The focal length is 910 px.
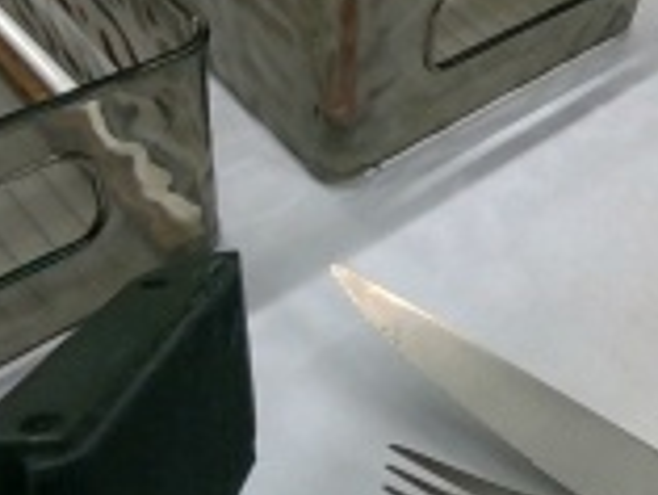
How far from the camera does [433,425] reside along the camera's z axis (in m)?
0.23

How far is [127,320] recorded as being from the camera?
3.43 inches

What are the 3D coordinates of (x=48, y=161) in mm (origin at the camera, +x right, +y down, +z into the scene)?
(-58, -18, 205)

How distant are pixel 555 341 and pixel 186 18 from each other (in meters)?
0.13

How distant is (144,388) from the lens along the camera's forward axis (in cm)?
7.7

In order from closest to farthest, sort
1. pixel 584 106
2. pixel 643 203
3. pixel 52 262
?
pixel 52 262 < pixel 643 203 < pixel 584 106

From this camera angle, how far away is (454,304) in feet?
0.85

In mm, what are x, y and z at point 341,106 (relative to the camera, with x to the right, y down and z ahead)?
(5, -40, 260)

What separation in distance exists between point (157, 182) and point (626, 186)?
150 mm

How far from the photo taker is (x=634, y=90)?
0.32 m

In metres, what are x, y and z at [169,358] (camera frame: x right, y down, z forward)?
(-0.013, 0.009, 0.082)

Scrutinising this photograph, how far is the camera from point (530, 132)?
0.30 meters

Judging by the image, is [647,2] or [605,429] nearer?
[605,429]

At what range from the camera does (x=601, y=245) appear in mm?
273

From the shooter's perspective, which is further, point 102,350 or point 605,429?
point 605,429

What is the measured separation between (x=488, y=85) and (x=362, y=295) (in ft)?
0.32

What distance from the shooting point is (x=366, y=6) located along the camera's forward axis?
0.23 metres

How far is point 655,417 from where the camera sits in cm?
23.7

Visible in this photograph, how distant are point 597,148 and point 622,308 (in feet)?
0.21

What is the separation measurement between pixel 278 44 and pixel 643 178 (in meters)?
0.13

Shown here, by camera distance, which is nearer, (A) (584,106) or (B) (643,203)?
(B) (643,203)

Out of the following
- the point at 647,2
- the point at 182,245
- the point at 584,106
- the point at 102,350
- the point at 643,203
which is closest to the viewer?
the point at 102,350

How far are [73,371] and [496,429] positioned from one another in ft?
0.54
